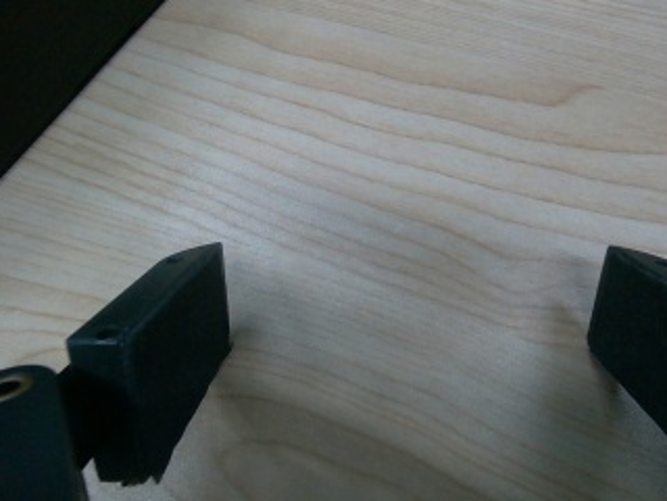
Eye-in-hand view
<question>Tell me the depth offset from point (528, 218) to point (146, 111). In millimeters, please. Leave out the unit.</question>
<answer>25</answer>
<question>Which of the two, the wooden table at (445, 134) or point (424, 468), is further from the camera?</question>
<answer>wooden table at (445, 134)</answer>
<question>what is distance between point (105, 26) and the wooden table at (445, 134)
In millimeters, please. Leave out the unit.</question>
<answer>107</answer>
<question>farther from camera: point (105, 26) than point (55, 268)?</question>
<answer>yes</answer>
